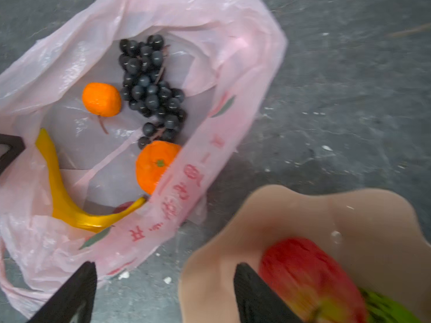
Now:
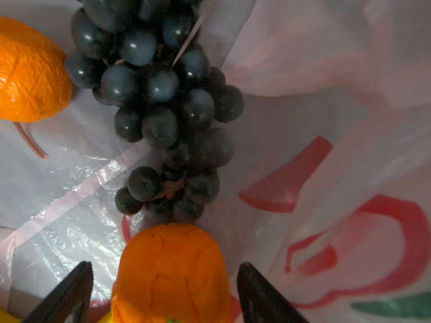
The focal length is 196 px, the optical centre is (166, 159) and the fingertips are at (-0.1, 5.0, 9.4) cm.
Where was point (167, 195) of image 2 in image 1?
[158, 134]
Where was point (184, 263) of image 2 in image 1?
[163, 148]
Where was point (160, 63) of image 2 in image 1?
[150, 84]
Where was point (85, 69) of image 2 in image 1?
[126, 92]
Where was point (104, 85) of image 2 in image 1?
[133, 91]
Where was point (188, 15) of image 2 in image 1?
[158, 69]
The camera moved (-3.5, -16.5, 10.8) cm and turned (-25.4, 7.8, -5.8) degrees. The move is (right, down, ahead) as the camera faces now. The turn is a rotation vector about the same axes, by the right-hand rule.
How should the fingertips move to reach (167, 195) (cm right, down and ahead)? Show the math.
In image 1: (158, 134)
Lens distortion: small
With the camera's turn undone = (158, 134) rotated by (25.4, -7.8, 5.8) degrees = (135, 30)
Parallax in y = 30 - 195 = -165 px
Pixels from centre = 30 - 159 = -129 px
Depth = (focal length × move down - pixels from centre × move ahead) / parallax = (196 × (-16.5) - (-129) × 10.8) / (-165) = (-3234 - (-1393.2)) / (-165) = -1840.8 / (-165) = 11.2 cm
Right of the camera ≈ 0.1 cm
Down from the camera ≈ 1.9 cm
Offset = (right, down, depth) - fingertips = (0.1, 1.9, 11.2) - (-0.1, 5.0, 9.4) = (0.2, -3.1, 1.8) cm
If I closed now, would that point be between the fingertips? no
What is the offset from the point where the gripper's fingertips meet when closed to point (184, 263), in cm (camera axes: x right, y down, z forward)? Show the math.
In image 1: (163, 148)
Lens distortion: small
With the camera's turn undone = (163, 148) rotated by (25.4, -7.8, 5.8) degrees = (140, 50)
Parallax in y = 50 - 263 = -213 px
Pixels from centre = 50 - 159 = -109 px
Depth = (focal length × move down - pixels from centre × move ahead) / parallax = (196 × (-16.5) - (-109) × 10.8) / (-213) = (-3234 - (-1177.2)) / (-213) = -2056.8 / (-213) = 9.7 cm
Right of the camera ≈ 0.9 cm
Down from the camera ≈ 4.8 cm
Offset = (right, down, depth) - fingertips = (0.9, 4.8, 9.7) - (-0.1, 5.0, 9.4) = (1.0, -0.2, 0.3) cm
If I closed now, would that point be between the fingertips? yes
